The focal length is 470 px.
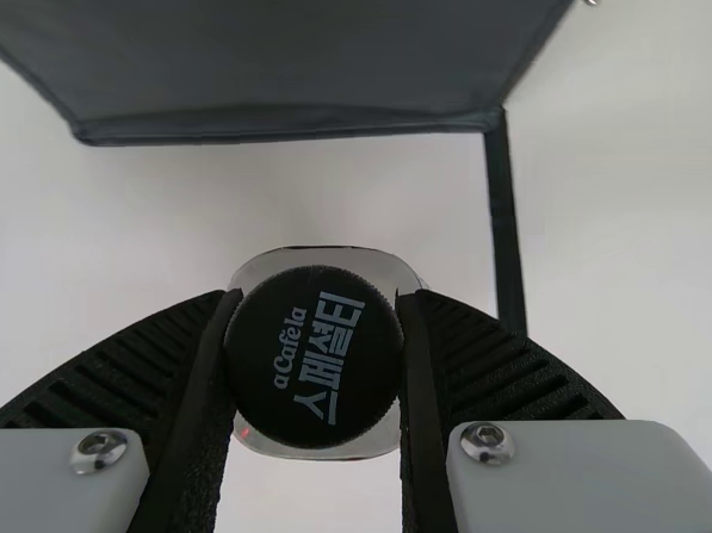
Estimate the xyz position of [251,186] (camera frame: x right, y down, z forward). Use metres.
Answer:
(-0.072, -0.054, 0.321)

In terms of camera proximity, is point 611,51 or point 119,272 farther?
point 611,51

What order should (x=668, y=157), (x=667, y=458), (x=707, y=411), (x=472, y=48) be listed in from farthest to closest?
(x=668, y=157), (x=707, y=411), (x=472, y=48), (x=667, y=458)

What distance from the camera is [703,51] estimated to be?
14.16 inches

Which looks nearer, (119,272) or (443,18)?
(443,18)

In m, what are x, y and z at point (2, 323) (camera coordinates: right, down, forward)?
(-0.225, 0.036, 0.294)

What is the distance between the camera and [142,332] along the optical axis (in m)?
0.094

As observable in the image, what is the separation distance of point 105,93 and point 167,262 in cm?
10.7

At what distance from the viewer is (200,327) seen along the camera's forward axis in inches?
3.86

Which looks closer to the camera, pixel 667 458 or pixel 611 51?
pixel 667 458

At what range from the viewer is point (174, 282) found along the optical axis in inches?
11.99

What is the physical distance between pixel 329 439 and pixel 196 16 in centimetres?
19.8

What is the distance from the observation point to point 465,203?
325mm

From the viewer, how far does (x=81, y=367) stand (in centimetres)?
8.3

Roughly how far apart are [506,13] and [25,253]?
1.051ft

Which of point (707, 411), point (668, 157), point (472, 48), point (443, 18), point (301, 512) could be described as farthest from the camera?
point (668, 157)

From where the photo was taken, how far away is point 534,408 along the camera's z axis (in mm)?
76

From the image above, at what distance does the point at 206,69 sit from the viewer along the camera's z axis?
0.817 feet

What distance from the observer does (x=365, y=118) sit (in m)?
0.312

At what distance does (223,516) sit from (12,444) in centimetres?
24.8

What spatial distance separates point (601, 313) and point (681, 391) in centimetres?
7.2

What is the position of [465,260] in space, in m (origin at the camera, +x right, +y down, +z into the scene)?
(0.074, -0.004, 0.316)

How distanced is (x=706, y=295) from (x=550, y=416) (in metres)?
0.322
